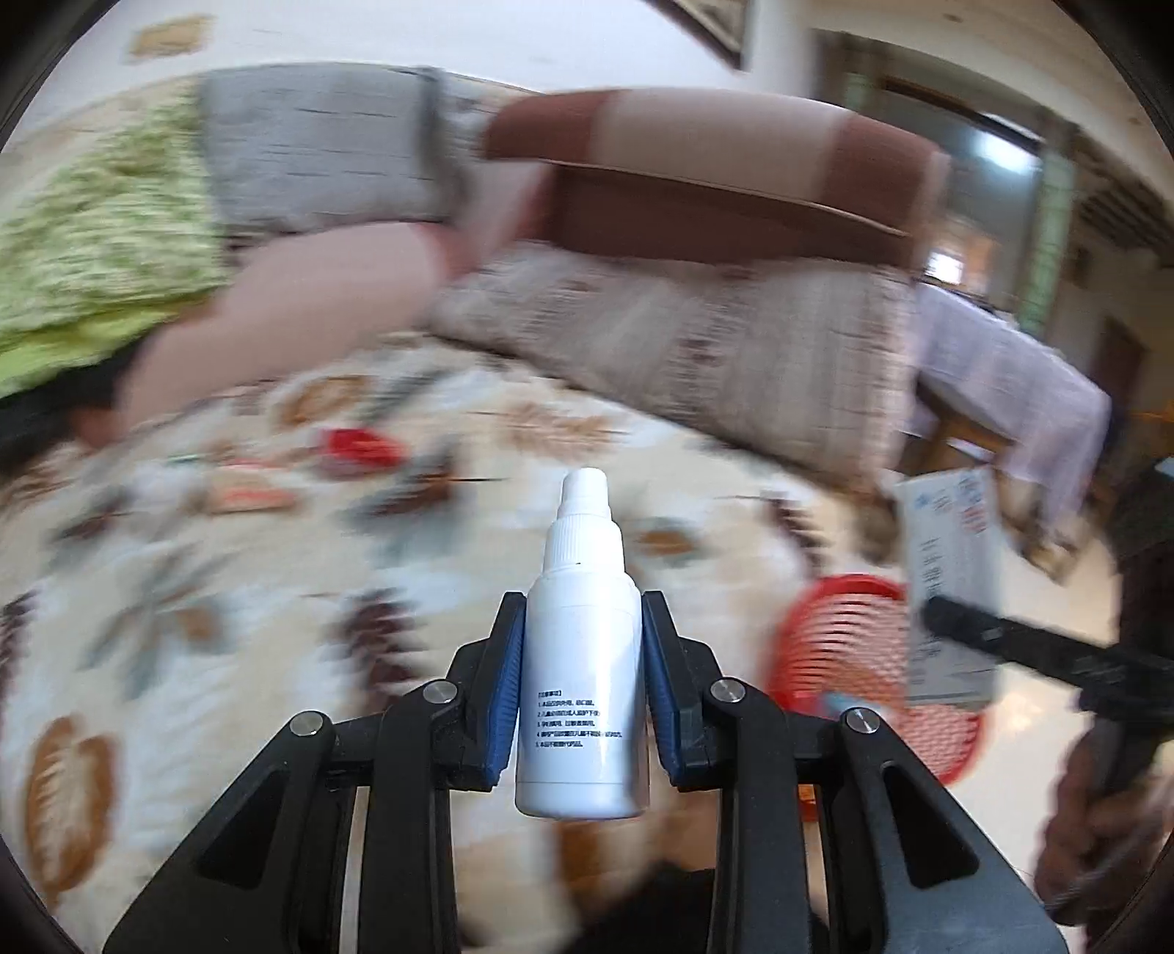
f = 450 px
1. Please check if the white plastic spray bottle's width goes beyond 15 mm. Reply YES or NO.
YES.
